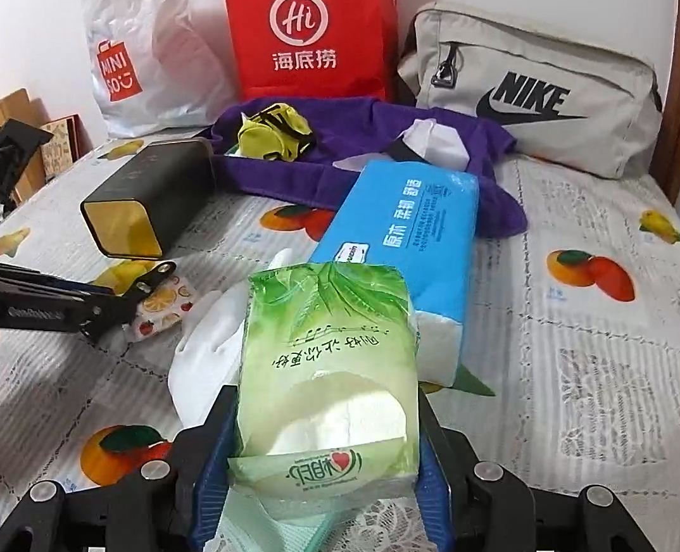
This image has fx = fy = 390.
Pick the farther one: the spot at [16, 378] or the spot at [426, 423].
the spot at [16, 378]
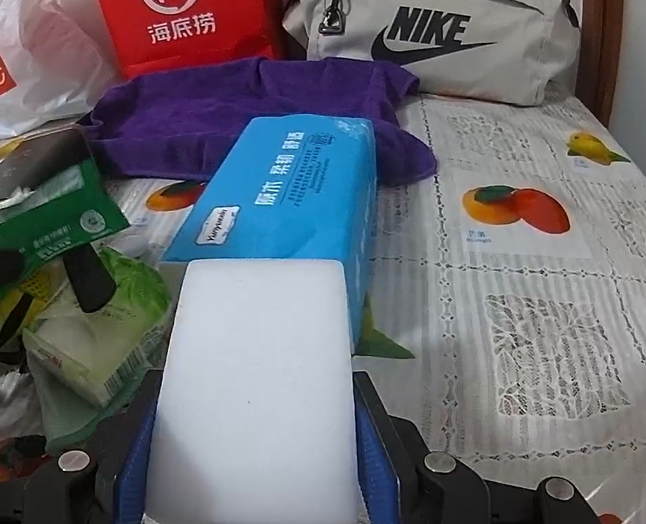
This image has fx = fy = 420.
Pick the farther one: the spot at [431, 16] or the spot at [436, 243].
the spot at [431, 16]
